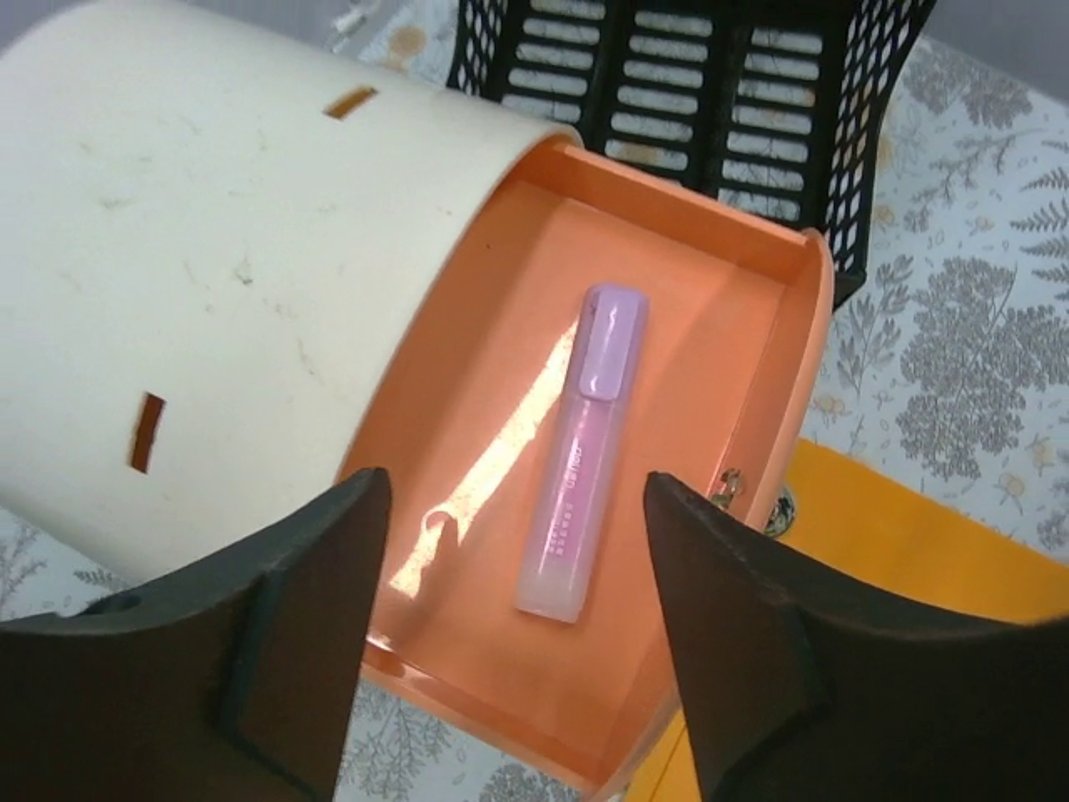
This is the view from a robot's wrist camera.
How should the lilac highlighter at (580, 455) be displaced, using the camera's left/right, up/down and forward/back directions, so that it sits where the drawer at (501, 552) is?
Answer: Left by 2.6 cm / down by 3.3 cm / forward by 0.4 cm.
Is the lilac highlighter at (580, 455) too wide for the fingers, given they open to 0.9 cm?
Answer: Yep.
